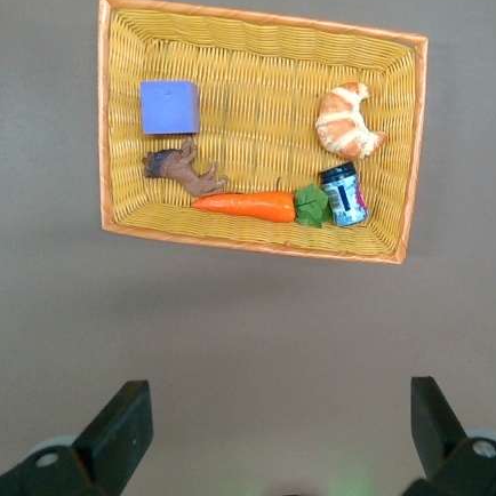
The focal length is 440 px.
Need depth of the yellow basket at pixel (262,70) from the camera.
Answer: 0.584 meters.
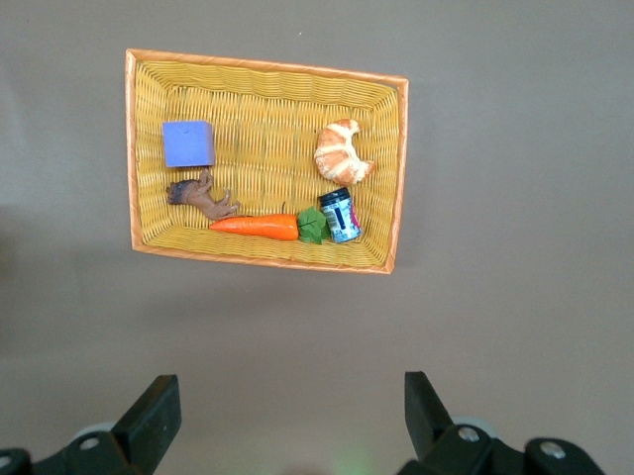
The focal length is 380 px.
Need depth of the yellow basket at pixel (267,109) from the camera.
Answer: 0.590 meters.
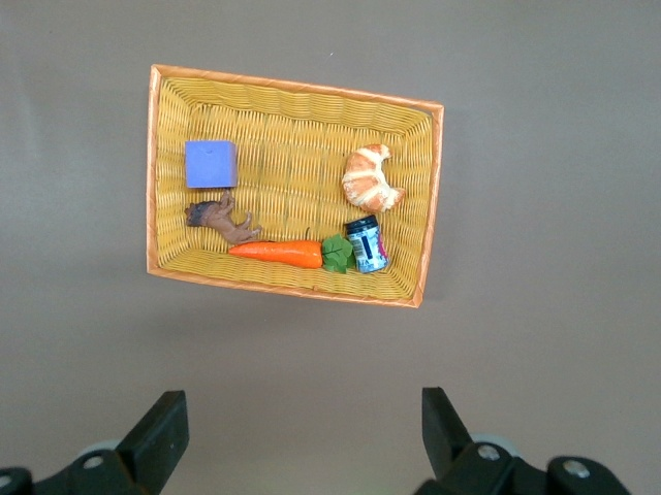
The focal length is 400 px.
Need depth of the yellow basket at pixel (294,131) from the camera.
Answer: 0.589 meters.
